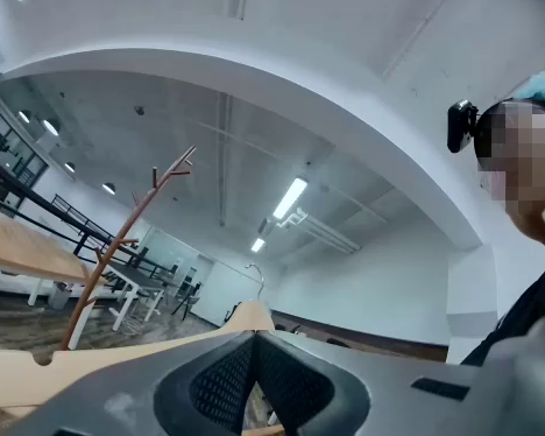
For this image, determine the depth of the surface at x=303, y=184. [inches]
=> It's roughly 92.6 in from the lens.
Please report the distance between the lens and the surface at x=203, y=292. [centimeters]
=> The surface at x=203, y=292 sits about 489.2 cm away.
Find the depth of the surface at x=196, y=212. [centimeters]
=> Its depth is about 566.6 cm.
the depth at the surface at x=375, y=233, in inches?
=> Somewhere near 105.3 in.
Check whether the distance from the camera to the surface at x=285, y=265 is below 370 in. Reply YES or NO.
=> YES.
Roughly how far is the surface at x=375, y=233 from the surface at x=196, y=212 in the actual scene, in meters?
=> It's about 5.212 m.
